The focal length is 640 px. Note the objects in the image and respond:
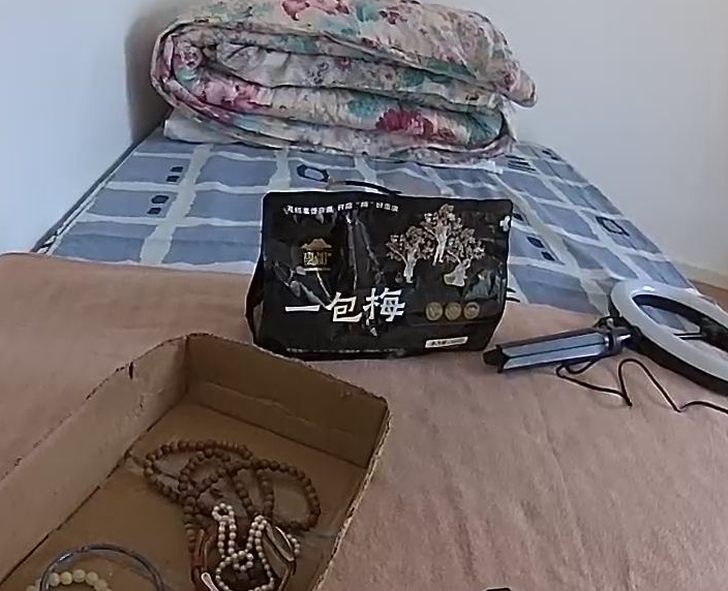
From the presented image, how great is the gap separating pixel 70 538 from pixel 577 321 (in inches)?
23.72

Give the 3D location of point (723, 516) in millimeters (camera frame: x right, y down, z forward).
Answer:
(331, 169, 476)

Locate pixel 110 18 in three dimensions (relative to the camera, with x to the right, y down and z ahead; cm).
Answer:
(-39.8, -49.6, 96.6)

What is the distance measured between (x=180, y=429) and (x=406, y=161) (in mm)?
929

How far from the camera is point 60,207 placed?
82.8cm

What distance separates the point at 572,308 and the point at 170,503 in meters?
0.59

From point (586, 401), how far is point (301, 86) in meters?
0.84

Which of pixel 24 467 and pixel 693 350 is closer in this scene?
pixel 24 467

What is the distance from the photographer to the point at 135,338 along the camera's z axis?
1.789ft

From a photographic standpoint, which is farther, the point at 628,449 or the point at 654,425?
the point at 654,425

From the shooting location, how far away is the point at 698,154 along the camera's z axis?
1.81 m

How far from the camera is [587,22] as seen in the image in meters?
1.62

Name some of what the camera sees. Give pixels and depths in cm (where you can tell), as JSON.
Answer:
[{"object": "brown bead necklace", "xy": [241, 474]}, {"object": "brown band", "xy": [241, 564]}, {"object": "pink blanket", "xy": [499, 540], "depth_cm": 41.0}, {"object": "shallow cardboard box", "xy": [354, 469]}, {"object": "cream bead bracelet", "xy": [76, 583]}]

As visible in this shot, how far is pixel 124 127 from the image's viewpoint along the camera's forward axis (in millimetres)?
1124

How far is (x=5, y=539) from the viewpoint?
0.29m

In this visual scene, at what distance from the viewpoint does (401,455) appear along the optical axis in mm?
472

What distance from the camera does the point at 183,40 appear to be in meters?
1.09

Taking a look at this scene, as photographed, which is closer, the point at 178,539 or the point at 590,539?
the point at 178,539
